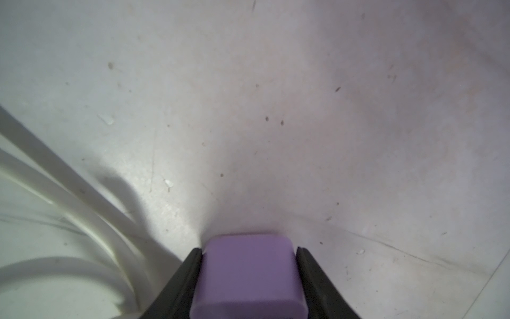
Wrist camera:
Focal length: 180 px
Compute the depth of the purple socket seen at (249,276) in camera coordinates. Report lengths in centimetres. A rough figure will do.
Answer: 8 cm
